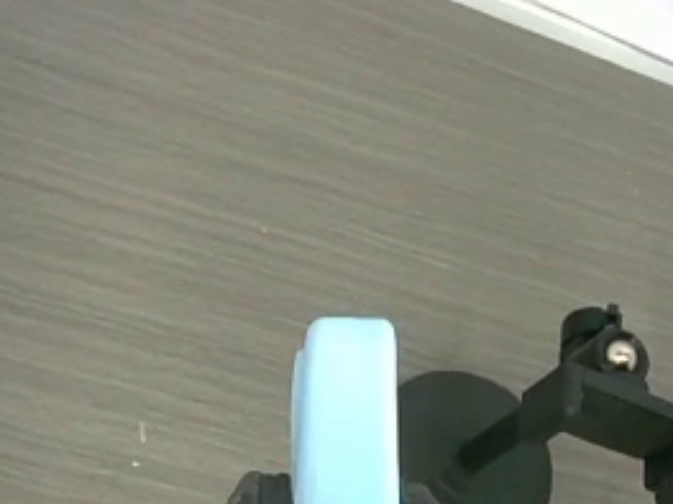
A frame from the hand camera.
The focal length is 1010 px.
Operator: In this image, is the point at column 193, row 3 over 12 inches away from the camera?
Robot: yes
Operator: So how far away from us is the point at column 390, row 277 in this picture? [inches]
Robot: 24.0 inches
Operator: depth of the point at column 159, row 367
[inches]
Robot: 21.3 inches
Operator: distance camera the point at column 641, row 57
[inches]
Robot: 30.6 inches
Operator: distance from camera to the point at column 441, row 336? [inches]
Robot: 23.7 inches
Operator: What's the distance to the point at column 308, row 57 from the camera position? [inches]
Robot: 26.4 inches
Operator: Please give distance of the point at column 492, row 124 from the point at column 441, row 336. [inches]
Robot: 6.6 inches
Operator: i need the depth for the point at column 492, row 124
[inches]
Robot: 27.2 inches
